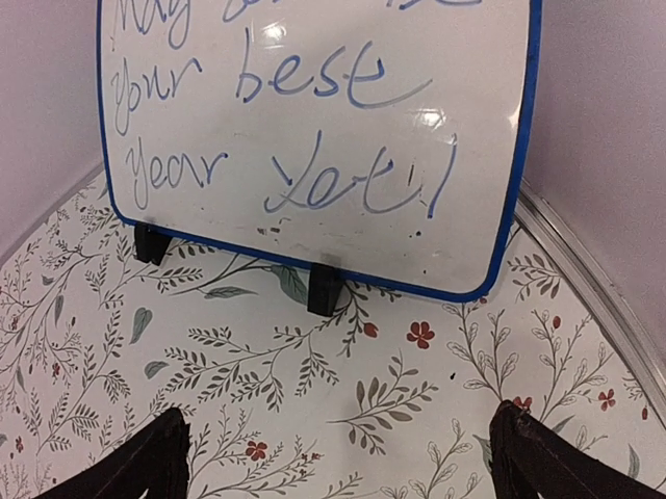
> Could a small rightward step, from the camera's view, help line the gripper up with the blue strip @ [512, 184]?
yes
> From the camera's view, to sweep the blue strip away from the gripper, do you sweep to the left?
no
